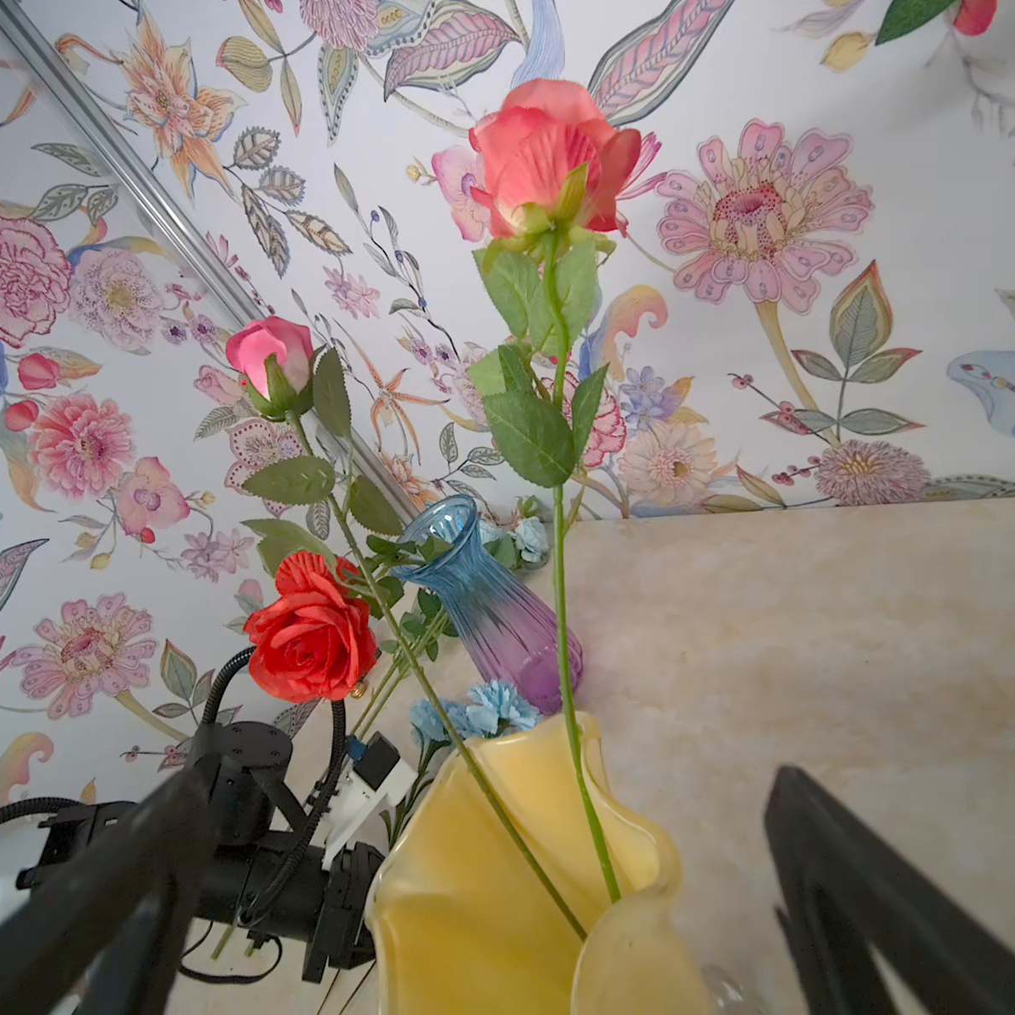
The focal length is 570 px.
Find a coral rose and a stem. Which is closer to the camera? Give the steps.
Coral rose: pixel (309, 632), depth ≈ 33.6 cm
Stem: pixel (771, 304), depth ≈ 48.0 cm
Compare the depths: 33.6 < 48.0
Closer: coral rose
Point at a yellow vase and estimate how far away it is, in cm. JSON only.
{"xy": [479, 949], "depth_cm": 27.6}
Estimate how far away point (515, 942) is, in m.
0.286
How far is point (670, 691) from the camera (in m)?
0.532
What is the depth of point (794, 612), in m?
0.512
